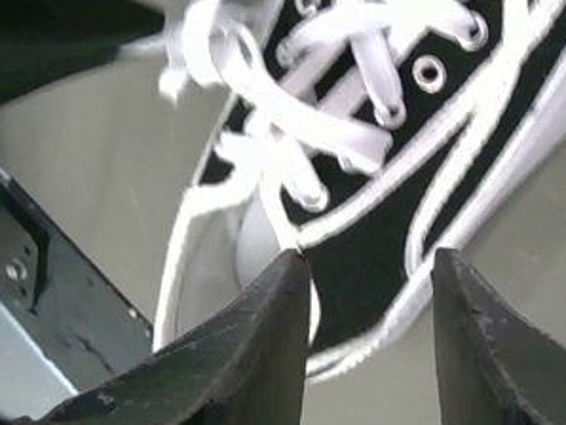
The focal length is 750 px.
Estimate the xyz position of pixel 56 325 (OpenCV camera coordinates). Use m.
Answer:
(-0.149, 0.075, 0.528)

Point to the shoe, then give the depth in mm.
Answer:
(437, 158), 196 mm

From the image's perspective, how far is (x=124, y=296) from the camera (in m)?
0.461

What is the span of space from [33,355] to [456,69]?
472 millimetres

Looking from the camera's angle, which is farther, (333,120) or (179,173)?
(179,173)

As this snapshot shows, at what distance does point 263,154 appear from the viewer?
0.193 meters

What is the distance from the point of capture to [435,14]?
178 millimetres

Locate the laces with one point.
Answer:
(333, 110)

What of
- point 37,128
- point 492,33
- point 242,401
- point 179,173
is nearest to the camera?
point 242,401

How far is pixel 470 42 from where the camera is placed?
0.179 m

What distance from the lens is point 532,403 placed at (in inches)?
2.95

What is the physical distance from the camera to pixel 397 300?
239 millimetres

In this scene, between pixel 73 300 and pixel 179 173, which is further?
pixel 73 300

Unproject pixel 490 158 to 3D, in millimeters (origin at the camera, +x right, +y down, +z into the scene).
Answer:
(56, -15, 196)

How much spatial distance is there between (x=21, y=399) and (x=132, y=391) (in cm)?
58.6

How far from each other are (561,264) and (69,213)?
1.031ft

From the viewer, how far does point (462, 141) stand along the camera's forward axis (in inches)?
7.56

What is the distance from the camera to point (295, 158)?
0.189 m
